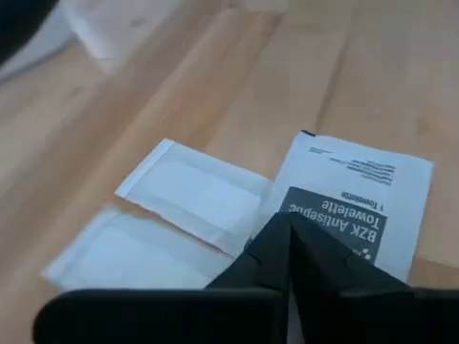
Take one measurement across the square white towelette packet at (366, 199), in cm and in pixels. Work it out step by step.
Actual size: about 5.5 cm
Opposite edges: (283, 163), (421, 223)
Size in pixels = sqrt((421 - 283)^2 + (223 - 163)^2) = 150 px
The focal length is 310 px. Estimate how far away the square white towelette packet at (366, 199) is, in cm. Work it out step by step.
Depth = focal length * actual size / size in pixels = 310 * 5.5 / 150 = 11.4 cm
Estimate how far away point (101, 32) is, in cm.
20.3
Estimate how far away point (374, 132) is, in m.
0.133
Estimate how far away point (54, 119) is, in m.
0.157
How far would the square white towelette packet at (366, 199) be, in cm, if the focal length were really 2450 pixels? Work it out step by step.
Depth = focal length * actual size / size in pixels = 2450 * 5.5 / 150 = 89.8 cm
